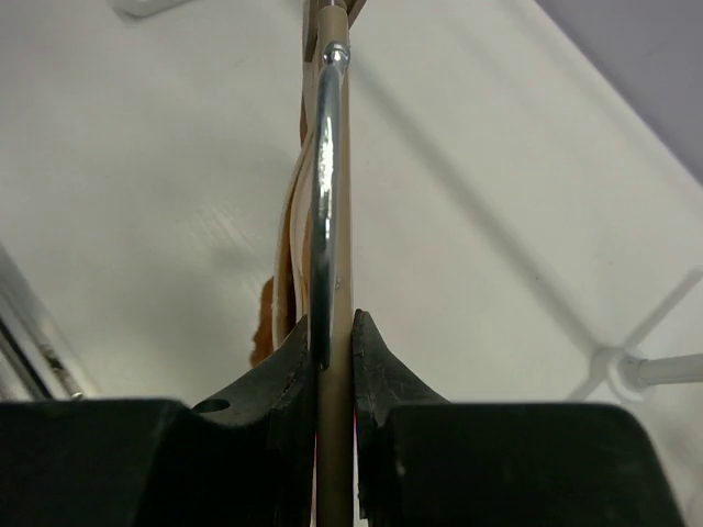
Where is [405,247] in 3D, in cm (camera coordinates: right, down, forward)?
(5.4, -2.0, 45.5)

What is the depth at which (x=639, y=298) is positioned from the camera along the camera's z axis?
495 mm

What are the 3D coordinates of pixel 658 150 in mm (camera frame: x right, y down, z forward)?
(398, -151, 561)

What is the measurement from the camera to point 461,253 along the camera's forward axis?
1.529ft

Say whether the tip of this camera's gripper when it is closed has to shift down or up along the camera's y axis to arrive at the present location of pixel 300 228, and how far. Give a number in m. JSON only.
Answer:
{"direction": "up", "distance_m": 0.034}

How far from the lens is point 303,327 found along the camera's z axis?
4.83 inches

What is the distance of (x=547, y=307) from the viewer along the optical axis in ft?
1.54

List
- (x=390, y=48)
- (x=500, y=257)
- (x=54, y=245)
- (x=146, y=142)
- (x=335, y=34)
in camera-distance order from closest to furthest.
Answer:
(x=335, y=34)
(x=54, y=245)
(x=146, y=142)
(x=500, y=257)
(x=390, y=48)

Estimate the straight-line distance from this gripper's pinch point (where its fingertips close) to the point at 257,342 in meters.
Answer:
0.27

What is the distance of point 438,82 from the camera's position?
52.1cm

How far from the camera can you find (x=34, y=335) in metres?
0.37

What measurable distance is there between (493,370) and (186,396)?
0.965 feet

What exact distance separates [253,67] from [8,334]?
35.2 cm

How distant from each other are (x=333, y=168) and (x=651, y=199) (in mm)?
557

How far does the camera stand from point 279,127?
1.523ft

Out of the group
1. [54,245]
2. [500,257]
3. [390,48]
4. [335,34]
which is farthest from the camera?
[390,48]

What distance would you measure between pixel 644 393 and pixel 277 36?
551mm

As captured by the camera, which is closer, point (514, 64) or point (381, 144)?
point (381, 144)

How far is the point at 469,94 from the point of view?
0.53 metres

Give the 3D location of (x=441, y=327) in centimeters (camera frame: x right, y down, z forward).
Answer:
(8.8, 6.2, 43.9)

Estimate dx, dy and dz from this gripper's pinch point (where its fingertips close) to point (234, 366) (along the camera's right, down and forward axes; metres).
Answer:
(-0.102, 0.071, 0.242)

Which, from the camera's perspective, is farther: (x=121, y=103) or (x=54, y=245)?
(x=121, y=103)

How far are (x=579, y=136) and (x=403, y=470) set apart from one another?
0.61m

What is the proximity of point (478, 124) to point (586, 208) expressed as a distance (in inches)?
6.39

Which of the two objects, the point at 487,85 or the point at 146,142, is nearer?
the point at 146,142

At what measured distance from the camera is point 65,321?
1.226 ft

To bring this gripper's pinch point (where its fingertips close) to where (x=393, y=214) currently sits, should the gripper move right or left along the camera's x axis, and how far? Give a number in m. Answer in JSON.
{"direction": "right", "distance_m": 0.048}
